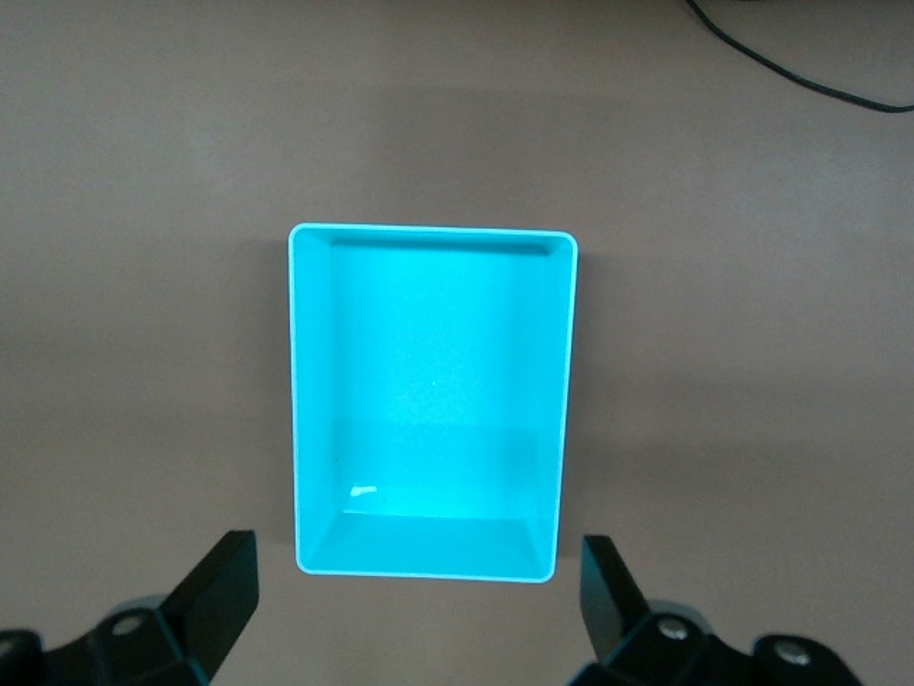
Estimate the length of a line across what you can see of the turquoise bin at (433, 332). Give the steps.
Real span ~ 24.1 cm
Edges: (293, 398), (565, 406)
Span in pixels = sqrt((565 - 293)**2 + (406 - 398)**2) = 272 px
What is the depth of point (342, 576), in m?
0.62
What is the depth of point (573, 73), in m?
0.53
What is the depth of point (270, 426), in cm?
59.3
